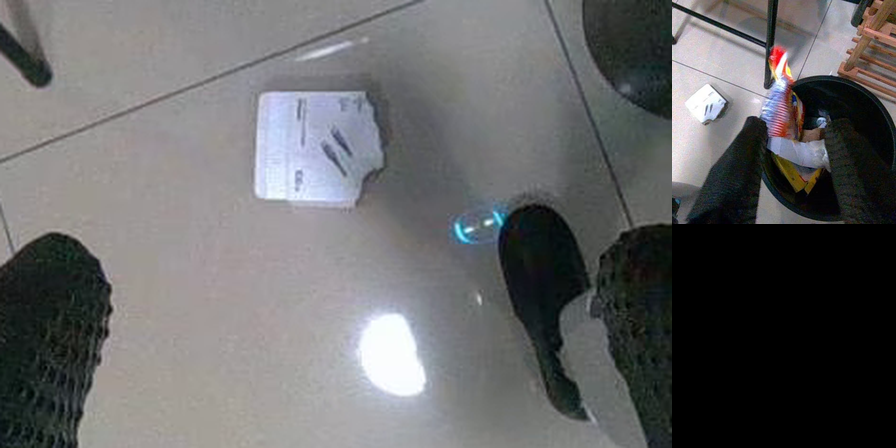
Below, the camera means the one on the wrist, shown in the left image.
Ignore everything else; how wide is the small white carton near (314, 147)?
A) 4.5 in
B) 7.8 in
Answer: A) 4.5 in
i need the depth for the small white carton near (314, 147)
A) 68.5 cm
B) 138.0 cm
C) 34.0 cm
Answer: A) 68.5 cm
